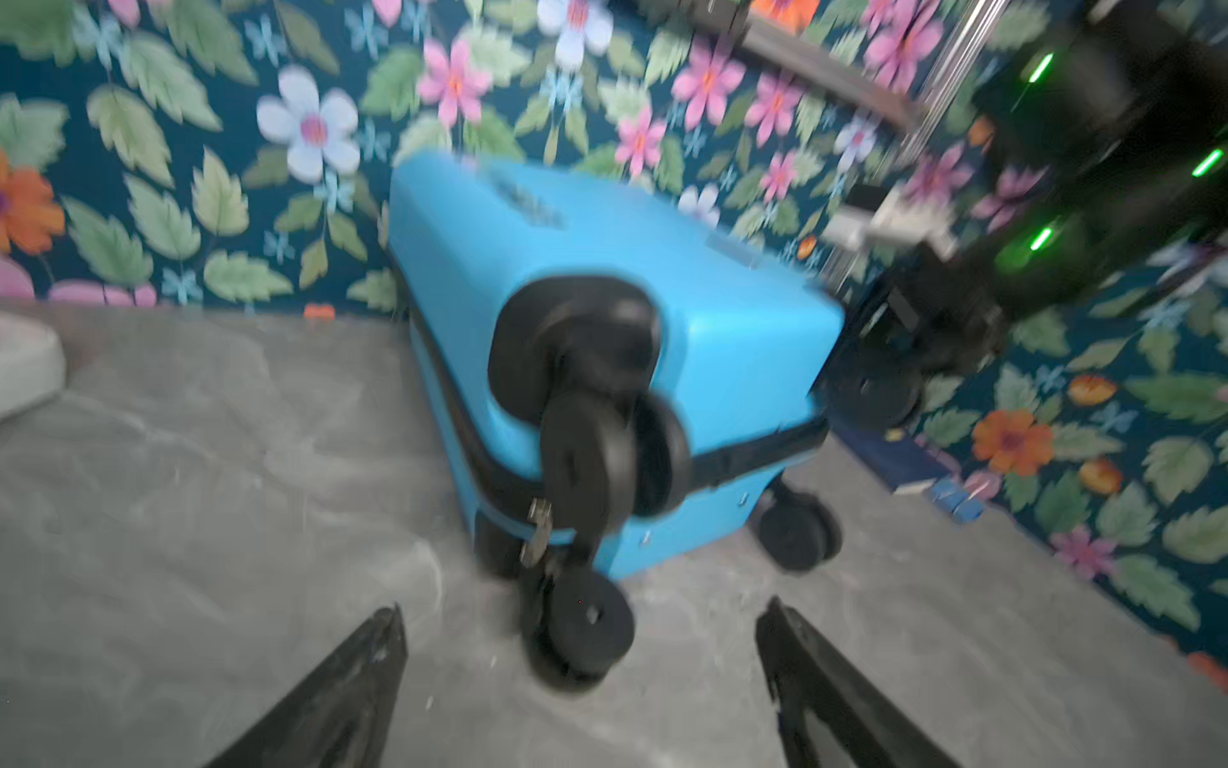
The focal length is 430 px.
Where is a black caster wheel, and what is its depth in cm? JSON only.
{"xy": [577, 622], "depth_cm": 25.4}
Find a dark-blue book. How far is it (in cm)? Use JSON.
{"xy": [905, 468], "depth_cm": 58.8}
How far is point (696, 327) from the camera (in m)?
0.21
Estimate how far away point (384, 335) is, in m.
0.51
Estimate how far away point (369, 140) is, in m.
0.45
